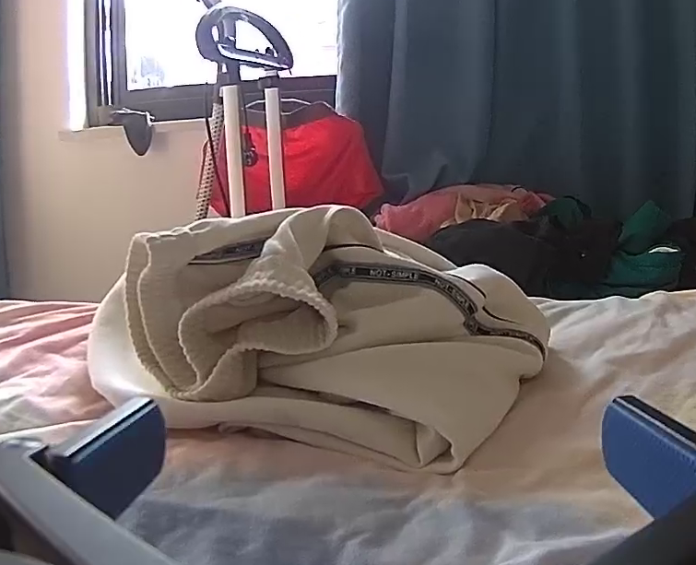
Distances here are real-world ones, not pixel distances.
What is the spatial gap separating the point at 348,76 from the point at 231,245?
1208mm

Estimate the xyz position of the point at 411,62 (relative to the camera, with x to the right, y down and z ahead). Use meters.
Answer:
(0.145, -0.515, 1.540)

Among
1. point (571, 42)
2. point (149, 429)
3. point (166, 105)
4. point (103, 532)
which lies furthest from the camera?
point (166, 105)

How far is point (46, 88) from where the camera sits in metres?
1.986

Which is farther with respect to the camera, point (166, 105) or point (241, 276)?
point (166, 105)

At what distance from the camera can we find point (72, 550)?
6.8 centimetres

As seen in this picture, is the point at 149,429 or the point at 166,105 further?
the point at 166,105

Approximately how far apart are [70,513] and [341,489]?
0.362m

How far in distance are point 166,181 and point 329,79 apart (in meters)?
0.602

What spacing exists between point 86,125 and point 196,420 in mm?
1826

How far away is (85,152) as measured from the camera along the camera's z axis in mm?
2034

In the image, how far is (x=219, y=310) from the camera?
473mm

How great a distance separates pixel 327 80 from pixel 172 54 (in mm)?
517

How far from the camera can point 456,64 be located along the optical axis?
1.532 meters

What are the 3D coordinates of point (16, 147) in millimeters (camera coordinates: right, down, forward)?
(-1100, -446, 2049)

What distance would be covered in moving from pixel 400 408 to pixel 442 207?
1.089 m

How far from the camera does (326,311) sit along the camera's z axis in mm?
455

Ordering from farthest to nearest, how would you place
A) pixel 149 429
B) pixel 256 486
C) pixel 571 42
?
pixel 571 42 > pixel 256 486 > pixel 149 429

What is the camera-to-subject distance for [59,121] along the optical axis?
2.008 meters

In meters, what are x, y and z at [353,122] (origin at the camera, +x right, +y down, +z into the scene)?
(0.011, -0.369, 1.547)

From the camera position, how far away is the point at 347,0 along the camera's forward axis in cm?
158.3

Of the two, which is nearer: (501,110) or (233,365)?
(233,365)

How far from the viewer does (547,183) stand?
1566mm
